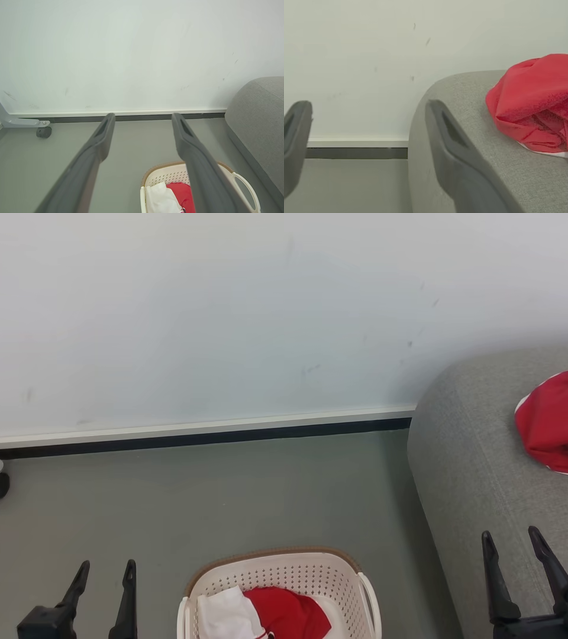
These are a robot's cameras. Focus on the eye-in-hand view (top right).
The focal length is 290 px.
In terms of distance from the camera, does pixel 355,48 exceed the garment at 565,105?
yes
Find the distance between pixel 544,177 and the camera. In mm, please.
The depth is 316 millimetres.
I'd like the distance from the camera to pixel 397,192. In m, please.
I'd estimate 0.725 metres.
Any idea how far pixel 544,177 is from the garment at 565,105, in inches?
Approximately 3.3 inches.
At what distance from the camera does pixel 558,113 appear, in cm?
Its depth is about 33.8 centimetres.
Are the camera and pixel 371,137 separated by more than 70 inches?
no
